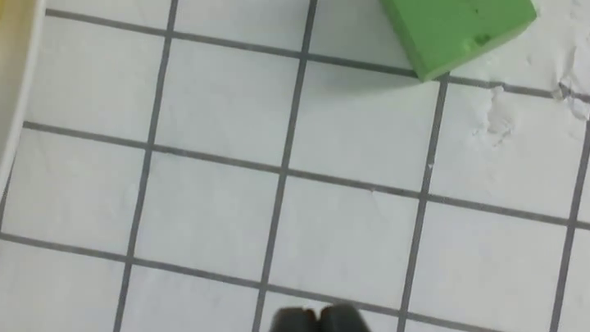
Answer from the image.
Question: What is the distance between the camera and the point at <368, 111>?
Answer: roughly 256 millimetres

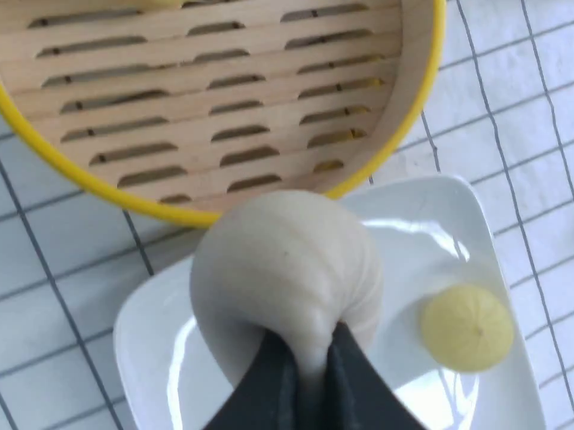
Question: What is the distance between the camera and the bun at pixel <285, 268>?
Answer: roughly 106 millimetres

